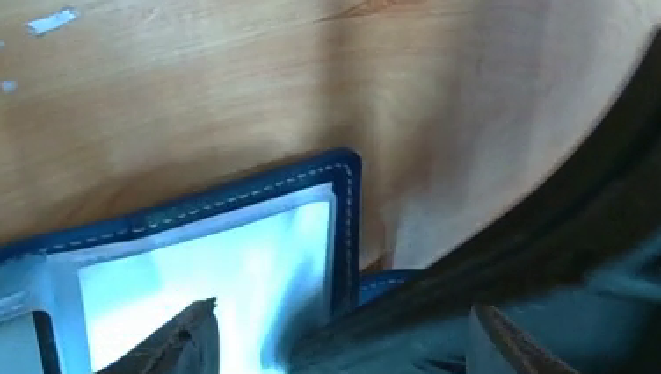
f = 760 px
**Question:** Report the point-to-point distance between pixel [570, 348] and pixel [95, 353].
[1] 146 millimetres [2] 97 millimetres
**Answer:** [2] 97 millimetres

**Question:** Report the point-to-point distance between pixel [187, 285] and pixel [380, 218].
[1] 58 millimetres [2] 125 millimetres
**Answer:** [1] 58 millimetres

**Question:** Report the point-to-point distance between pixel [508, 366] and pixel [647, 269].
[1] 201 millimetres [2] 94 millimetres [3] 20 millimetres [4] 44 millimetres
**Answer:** [4] 44 millimetres

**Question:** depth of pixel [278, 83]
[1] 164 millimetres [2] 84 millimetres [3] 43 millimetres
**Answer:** [1] 164 millimetres

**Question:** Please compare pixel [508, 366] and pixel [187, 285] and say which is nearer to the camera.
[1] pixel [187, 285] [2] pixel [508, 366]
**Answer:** [2] pixel [508, 366]

